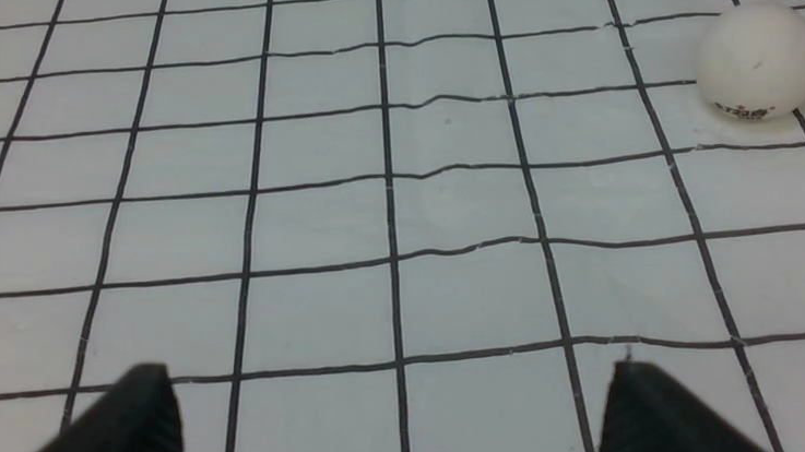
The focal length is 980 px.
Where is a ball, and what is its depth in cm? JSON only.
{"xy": [760, 46], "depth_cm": 32.3}
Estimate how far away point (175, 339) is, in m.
0.30
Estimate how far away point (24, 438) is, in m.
0.27
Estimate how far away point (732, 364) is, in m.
0.27
